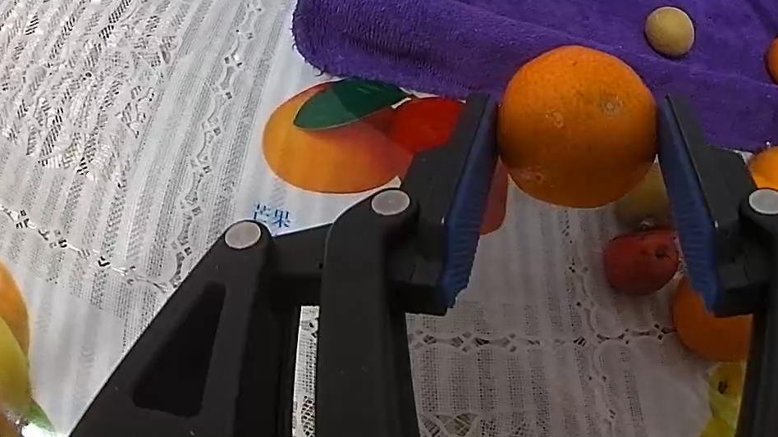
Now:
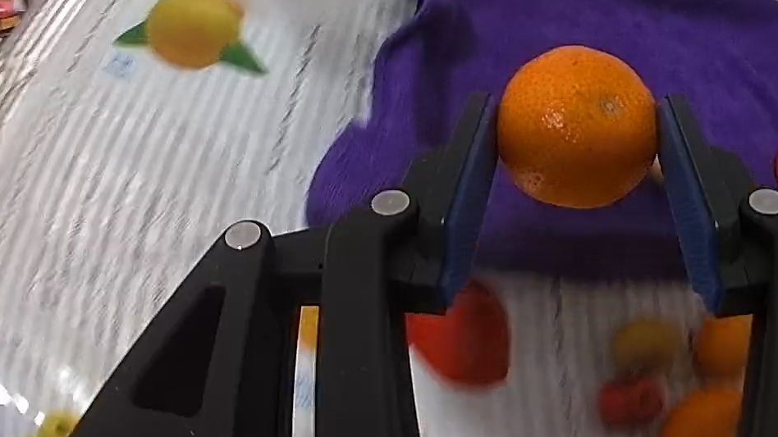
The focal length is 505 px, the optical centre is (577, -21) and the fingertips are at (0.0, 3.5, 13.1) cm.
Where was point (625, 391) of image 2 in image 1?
[636, 245]
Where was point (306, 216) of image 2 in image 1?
[294, 26]
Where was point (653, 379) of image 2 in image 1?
[667, 236]
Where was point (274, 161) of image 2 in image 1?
out of view
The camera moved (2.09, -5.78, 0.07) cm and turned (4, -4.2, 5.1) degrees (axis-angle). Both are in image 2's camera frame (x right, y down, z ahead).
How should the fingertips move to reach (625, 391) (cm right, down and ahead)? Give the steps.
In image 1: (636, 245)
Lens distortion: too large to triangulate
Depth by eye ~ 13.8 cm
Right of the camera ~ 1.7 cm
Down from the camera ~ 15.1 cm
From the fingertips = (right, down, depth) - fingertips = (1.7, 15.1, 13.8) - (0.0, 3.5, 13.1) = (1.7, 11.6, 0.7) cm
Between the fingers? no
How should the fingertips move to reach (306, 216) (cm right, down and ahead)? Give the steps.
In image 1: (294, 26)
Lens distortion: too large to triangulate
Depth by eye ~ 15.1 cm
Right of the camera ~ -10.0 cm
Down from the camera ~ 8.7 cm
From the fingertips = (right, down, depth) - fingertips = (-10.0, 8.7, 15.1) - (0.0, 3.5, 13.1) = (-10.0, 5.2, 2.0) cm
Between the fingers? no
